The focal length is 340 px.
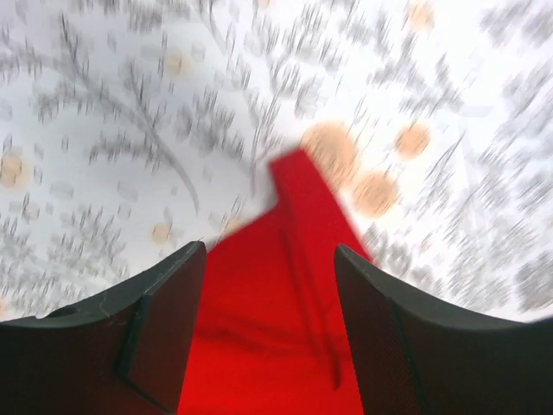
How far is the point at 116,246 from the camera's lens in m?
0.187

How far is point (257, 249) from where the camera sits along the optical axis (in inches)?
8.07

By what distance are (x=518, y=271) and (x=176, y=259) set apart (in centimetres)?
26.3

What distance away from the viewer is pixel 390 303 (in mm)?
82

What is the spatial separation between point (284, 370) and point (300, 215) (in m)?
0.112

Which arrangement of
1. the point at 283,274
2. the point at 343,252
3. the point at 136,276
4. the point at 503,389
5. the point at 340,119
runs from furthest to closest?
1. the point at 283,274
2. the point at 340,119
3. the point at 343,252
4. the point at 136,276
5. the point at 503,389

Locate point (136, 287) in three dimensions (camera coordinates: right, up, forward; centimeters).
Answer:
(-3.7, -2.1, 9.3)

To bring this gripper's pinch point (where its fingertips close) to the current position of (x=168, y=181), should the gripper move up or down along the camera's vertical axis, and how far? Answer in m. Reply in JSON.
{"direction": "up", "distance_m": 0.033}

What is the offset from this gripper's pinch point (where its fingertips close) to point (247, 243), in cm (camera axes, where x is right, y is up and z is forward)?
(-1.2, -0.1, 5.3)

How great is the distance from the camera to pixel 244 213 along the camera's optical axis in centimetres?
19.7

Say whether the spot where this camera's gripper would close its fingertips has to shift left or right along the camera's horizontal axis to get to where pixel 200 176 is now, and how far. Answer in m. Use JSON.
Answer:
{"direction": "left", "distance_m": 0.037}

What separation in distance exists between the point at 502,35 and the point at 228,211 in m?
0.189

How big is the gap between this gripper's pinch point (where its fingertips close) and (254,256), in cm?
5.8

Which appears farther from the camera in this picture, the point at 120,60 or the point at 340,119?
the point at 340,119

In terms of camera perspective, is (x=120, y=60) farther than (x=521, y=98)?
No

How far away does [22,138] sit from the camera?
16.1 centimetres

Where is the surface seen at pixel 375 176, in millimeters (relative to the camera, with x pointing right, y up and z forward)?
(64, 21, 206)

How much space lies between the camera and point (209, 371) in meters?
0.222

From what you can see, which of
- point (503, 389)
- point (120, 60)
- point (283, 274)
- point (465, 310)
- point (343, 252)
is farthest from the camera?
point (283, 274)

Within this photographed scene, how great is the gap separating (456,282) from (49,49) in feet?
0.936

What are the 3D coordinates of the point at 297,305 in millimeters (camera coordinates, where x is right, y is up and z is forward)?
(18, -62, 220)

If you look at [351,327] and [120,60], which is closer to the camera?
[351,327]

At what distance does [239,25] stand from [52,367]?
6.41 inches

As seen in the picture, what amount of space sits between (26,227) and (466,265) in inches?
11.02

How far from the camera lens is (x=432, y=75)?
19.4 cm

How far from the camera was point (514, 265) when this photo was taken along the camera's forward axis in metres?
0.254

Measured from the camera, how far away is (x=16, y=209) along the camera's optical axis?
6.72 inches
